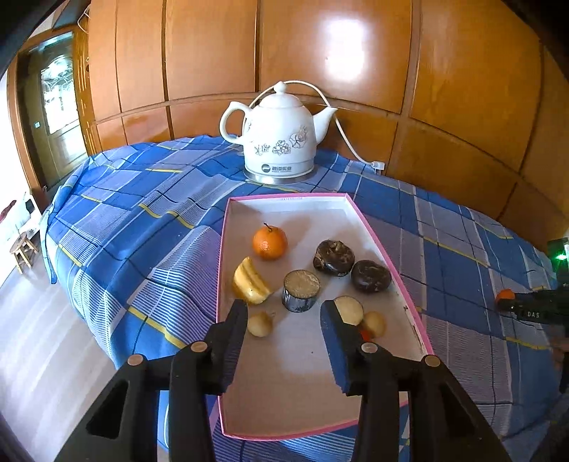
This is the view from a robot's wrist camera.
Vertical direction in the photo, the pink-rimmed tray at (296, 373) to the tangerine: up.
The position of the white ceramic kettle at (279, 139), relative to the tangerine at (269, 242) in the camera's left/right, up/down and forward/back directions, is 9 mm to the right, 184 mm up and 104 mm forward.
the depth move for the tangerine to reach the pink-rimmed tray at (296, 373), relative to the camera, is closer
